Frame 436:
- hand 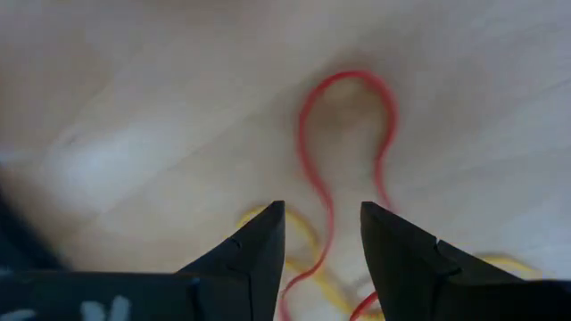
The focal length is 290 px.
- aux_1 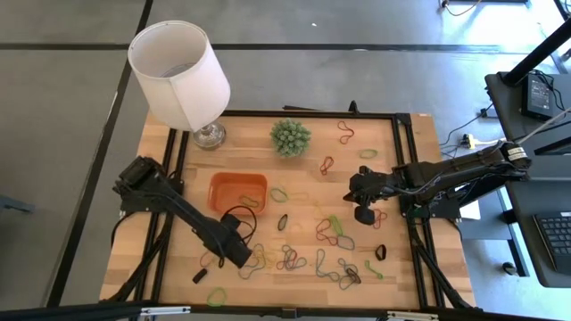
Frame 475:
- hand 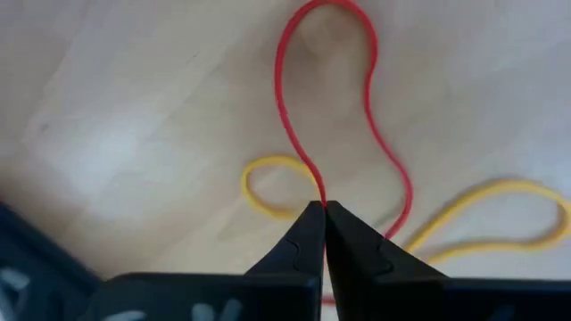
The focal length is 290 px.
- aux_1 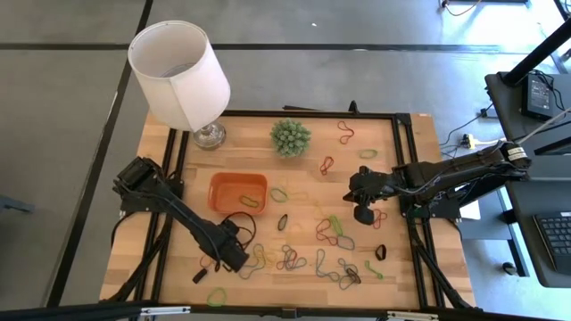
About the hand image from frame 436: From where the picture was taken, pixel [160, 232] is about 0.154m away.
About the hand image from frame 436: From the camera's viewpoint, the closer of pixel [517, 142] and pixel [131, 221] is pixel [517, 142].
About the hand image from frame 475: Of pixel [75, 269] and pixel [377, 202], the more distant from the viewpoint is pixel [75, 269].
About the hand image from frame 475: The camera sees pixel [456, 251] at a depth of 0.129m.
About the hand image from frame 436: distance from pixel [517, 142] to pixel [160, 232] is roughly 0.164m
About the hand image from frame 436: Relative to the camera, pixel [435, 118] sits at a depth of 0.104m.
